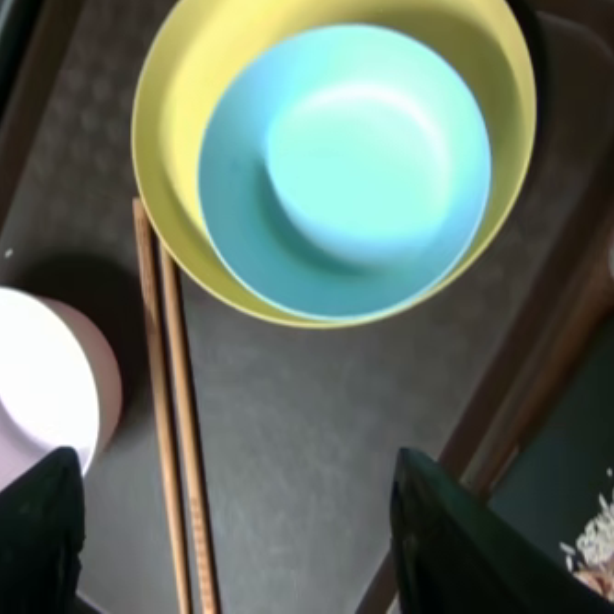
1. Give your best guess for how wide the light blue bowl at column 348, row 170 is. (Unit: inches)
Best guess: 4.7 in.
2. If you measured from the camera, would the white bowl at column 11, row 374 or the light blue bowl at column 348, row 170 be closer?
The light blue bowl is in front.
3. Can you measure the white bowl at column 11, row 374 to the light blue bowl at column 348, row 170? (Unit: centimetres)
Best guess: 22.7 cm.
